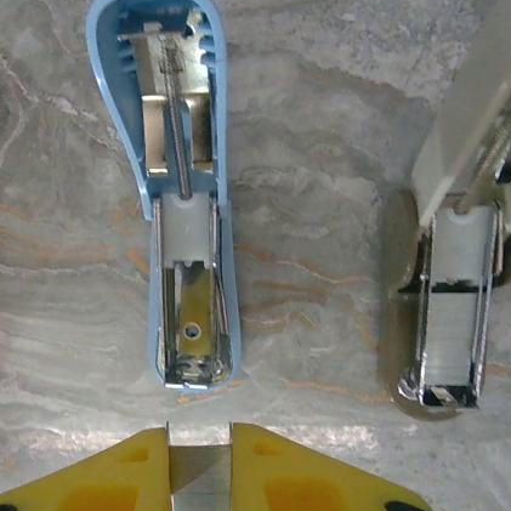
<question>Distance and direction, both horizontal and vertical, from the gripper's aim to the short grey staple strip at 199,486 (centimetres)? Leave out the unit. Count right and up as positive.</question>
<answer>0.0, -0.4</answer>
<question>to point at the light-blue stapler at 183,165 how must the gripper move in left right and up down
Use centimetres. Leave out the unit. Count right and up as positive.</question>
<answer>-0.4, 4.6</answer>
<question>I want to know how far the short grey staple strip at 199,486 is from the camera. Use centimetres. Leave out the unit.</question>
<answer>9.0</answer>
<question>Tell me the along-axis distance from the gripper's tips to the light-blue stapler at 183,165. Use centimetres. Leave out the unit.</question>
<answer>5.0</answer>
